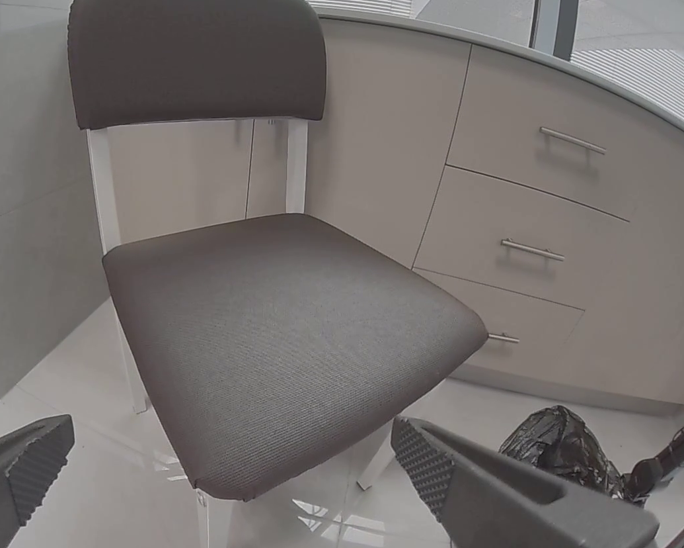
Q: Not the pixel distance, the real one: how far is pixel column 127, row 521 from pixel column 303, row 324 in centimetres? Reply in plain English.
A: Just about 50.4 centimetres.
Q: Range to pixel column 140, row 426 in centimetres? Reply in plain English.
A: 60.0 centimetres or so.
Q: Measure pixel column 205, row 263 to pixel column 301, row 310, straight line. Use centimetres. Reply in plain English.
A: Around 13.5 centimetres, point to point.
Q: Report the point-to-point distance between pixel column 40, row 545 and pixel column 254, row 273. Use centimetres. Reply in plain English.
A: The distance is about 59.4 centimetres.
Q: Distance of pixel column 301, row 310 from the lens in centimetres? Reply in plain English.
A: Pixel column 301, row 310 sits about 35.7 centimetres away.
